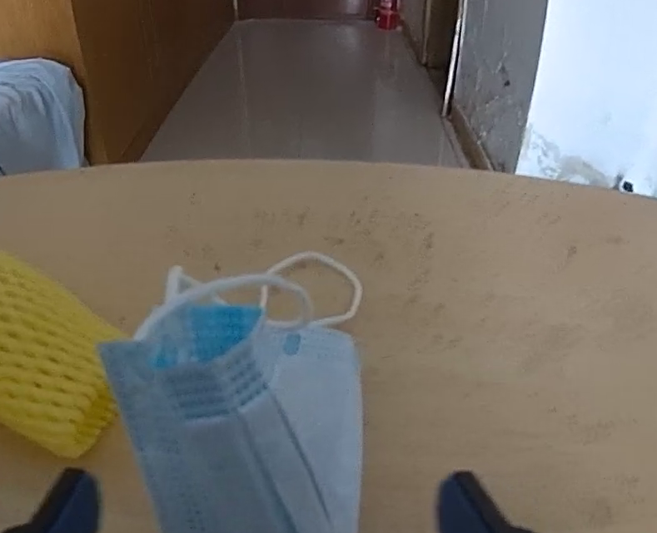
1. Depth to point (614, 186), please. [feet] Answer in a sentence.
The distance from the camera to point (614, 186) comes out to 4.6ft.
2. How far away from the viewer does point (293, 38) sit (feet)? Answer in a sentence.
Point (293, 38) appears at a camera distance of 10.0ft.
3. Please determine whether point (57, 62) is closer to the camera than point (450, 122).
yes
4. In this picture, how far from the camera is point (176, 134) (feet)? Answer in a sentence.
The image puts point (176, 134) at a depth of 6.5ft.
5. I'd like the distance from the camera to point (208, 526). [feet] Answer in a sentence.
The camera sees point (208, 526) at a depth of 0.4ft.
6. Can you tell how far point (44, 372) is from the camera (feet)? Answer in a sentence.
Point (44, 372) is at a depth of 0.5ft.
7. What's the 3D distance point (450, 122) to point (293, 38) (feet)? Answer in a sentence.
Going straight from point (450, 122) to point (293, 38) covers 4.8ft.
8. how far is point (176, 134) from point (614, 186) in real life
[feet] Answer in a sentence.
Point (614, 186) and point (176, 134) sit about 5.3ft from each other.
